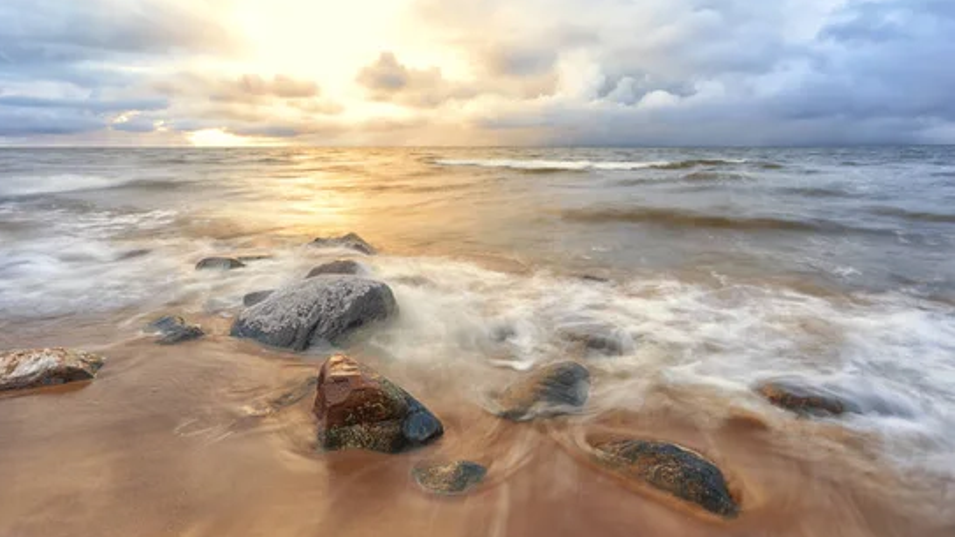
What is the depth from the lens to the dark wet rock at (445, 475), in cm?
276.6
